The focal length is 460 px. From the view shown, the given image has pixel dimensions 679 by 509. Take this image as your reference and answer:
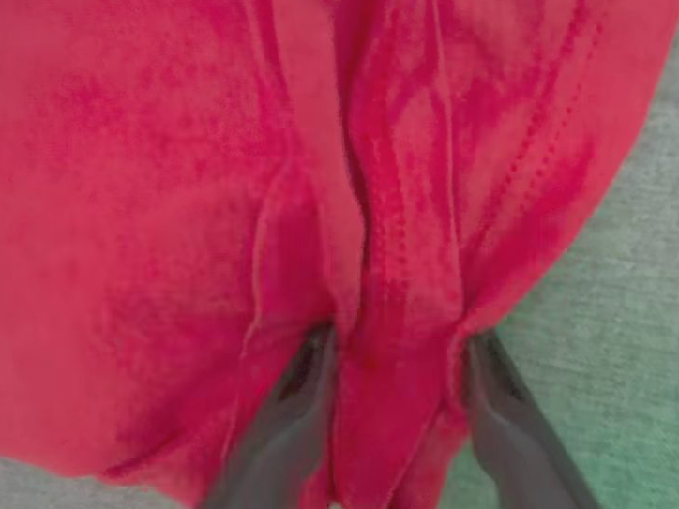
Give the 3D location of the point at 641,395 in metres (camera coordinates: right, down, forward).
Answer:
(0.059, 0.028, 0.085)

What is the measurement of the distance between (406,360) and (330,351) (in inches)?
0.64

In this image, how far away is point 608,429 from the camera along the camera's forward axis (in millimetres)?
87

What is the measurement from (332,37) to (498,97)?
0.034 m

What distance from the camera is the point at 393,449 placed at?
0.096m

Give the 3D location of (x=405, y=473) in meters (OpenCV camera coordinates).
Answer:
(0.014, 0.046, 0.097)

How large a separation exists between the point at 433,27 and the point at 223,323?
7.7cm

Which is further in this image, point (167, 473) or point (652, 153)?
point (167, 473)

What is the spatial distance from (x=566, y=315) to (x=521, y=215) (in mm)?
22

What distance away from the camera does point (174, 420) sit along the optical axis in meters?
0.112

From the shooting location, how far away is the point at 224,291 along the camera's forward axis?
106mm

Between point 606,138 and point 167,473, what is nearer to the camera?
point 606,138

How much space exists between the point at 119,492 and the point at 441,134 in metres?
0.115

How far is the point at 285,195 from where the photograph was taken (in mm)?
101

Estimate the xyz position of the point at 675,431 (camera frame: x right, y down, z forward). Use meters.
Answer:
(0.065, 0.035, 0.083)

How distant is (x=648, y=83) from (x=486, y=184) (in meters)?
0.035

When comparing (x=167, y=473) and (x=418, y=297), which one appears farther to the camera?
(x=167, y=473)

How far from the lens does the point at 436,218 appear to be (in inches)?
3.54

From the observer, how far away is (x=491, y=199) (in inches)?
3.51

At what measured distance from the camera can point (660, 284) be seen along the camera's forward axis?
0.083 metres

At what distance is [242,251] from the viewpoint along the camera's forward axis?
10.4 centimetres
